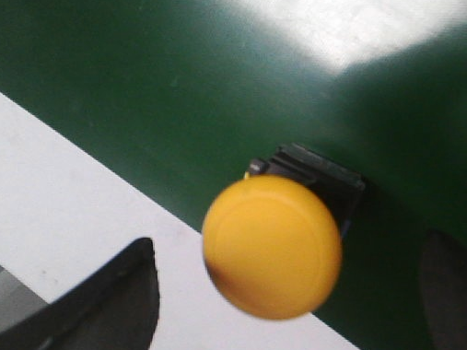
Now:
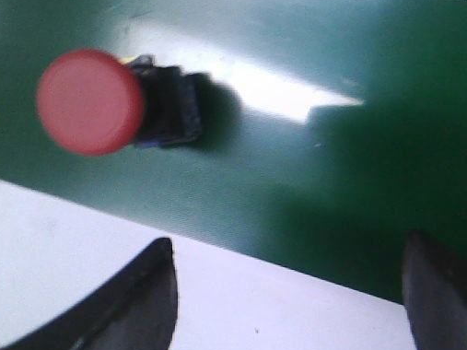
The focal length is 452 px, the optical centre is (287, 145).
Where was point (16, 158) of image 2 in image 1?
[200, 195]
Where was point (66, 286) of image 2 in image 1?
[177, 298]
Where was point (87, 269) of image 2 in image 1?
[204, 288]
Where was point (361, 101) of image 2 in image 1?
out of view
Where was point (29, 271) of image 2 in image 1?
hidden
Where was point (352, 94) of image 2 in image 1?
out of view
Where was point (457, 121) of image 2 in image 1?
out of view
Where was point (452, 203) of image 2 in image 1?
out of view
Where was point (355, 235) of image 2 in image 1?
out of view
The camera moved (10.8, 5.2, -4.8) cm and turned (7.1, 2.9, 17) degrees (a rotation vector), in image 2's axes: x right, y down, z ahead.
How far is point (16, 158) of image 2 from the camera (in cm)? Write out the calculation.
In image 1: (200, 195)
Lens distortion: small
With the camera's turn undone = (200, 195) rotated by (-7.1, -2.9, -17) degrees = (201, 281)
Shift in x = 201 - 16 = 185 px
Pixels from centre = 201 - 287 = -86 px
Depth = (focal length * move right - pixels from centre * move ahead) / shift = (452 * 10.8 - (-86) * (-4.8)) / 185 = (4881.6 - 412.8) / 185 = 4468.8 / 185 = 24.2 cm
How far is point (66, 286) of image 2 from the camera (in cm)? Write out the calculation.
In image 1: (177, 298)
Lens distortion: small
With the camera's turn undone = (177, 298) rotated by (-7.1, -2.9, -17) degrees = (208, 396)
Shift in x = 208 - 66 = 142 px
Pixels from centre = 208 - 287 = -79 px
Depth = (focal length * move right - pixels from centre * move ahead) / shift = (452 * 10.8 - (-79) * (-4.8)) / 142 = (4881.6 - 379.2) / 142 = 4502.4 / 142 = 31.7 cm
